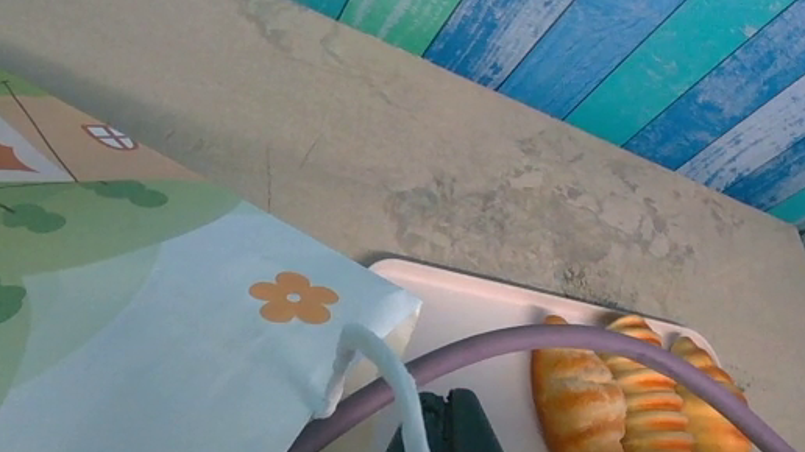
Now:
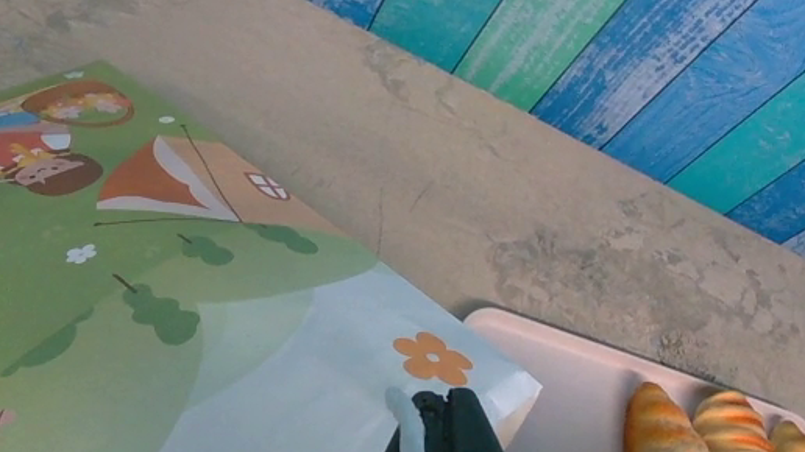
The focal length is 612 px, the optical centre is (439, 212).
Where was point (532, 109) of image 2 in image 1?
[425, 53]
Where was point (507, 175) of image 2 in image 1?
[402, 122]
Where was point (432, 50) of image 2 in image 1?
out of view
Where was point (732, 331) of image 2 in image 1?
[632, 258]
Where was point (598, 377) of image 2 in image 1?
[503, 316]
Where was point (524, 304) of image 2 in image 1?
[426, 252]
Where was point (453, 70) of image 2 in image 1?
[338, 16]
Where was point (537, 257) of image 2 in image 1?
[437, 204]
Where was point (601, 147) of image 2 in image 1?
[497, 87]
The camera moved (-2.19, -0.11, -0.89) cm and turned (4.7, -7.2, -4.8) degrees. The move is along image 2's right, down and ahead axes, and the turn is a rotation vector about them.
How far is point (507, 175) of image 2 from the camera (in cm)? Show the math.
Same point in image 1: (402, 122)
Lens distortion: small
Corrected for the turn = (402, 122) rotated by (-4.7, 7.2, 4.8) degrees = (484, 173)
Disparity in x = 484 − 507 = -23 px
Pixels from centre = 484 − 439 = 45 px
Depth = (focal length × move right − pixels from centre × move ahead) ÷ disparity = (612 × (-2.19) − 45 × (-0.89)) ÷ (-23) = (-1340.28 − (-40.05)) ÷ (-23) = -1300.23 ÷ (-23) = 56.5 cm
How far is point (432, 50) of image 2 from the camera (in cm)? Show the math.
Same point in image 1: out of view, so can't triangulate
Depth by eye ≈ 60.8 cm
